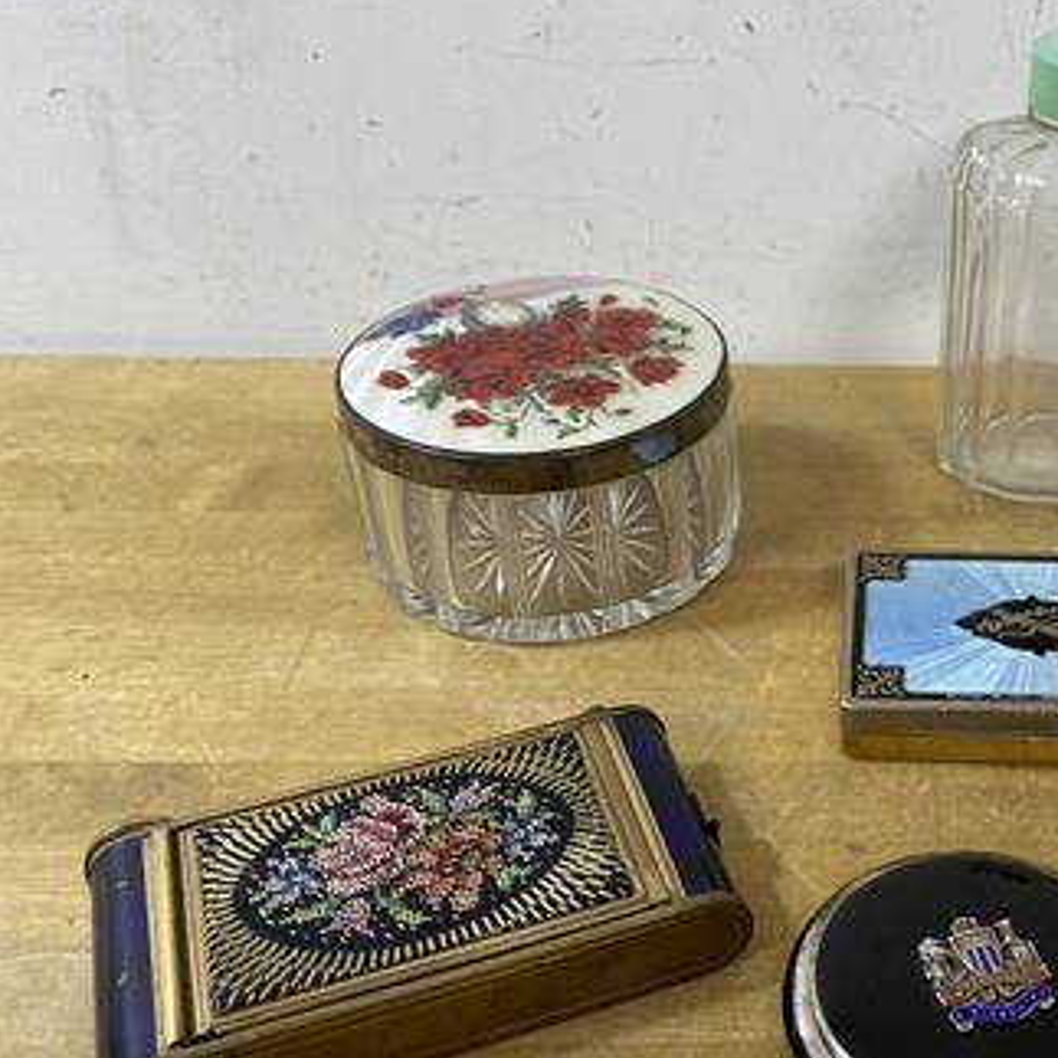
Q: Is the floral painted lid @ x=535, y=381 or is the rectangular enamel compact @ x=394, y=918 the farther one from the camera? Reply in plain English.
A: The floral painted lid is farther.
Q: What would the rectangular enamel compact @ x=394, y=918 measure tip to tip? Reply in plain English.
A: Somewhere around 0.123m.
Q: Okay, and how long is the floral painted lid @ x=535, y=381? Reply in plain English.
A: Somewhere around 0.090m.
